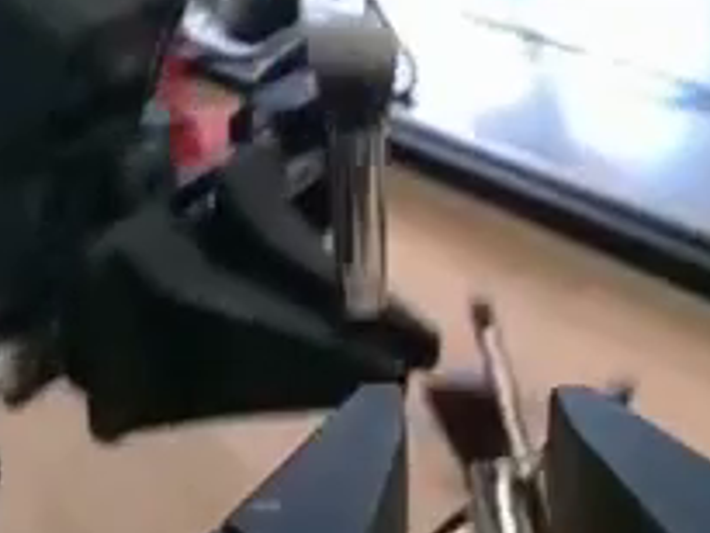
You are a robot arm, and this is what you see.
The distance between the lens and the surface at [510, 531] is 28.7 cm.
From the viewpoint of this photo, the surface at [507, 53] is 254.1 cm away.
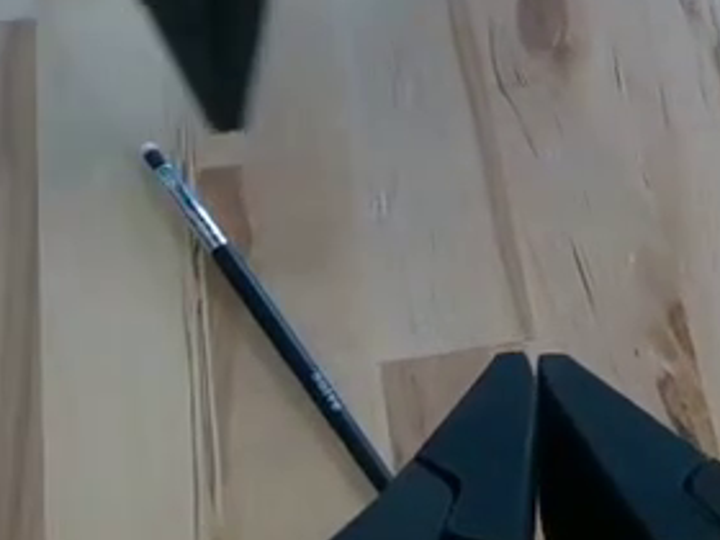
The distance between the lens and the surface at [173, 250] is 24.1 cm.
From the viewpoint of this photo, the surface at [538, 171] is 24.4 cm away.
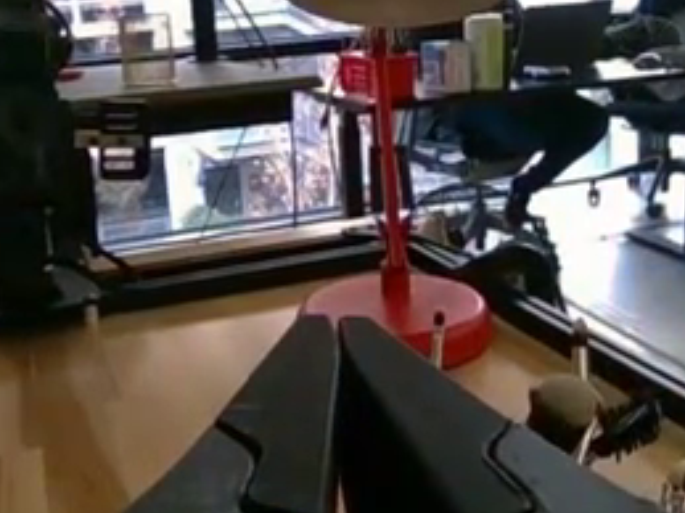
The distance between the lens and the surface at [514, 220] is 329.8 cm.
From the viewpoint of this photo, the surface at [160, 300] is 76.5 cm away.
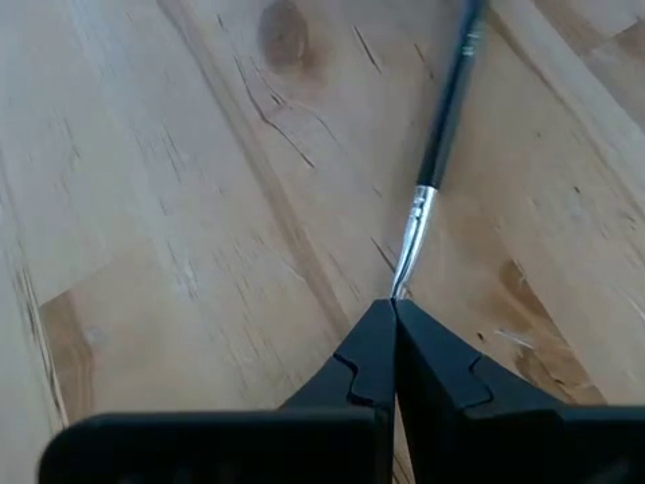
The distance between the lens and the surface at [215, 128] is 13.5 cm.
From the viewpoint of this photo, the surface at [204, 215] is 13.0 cm away.
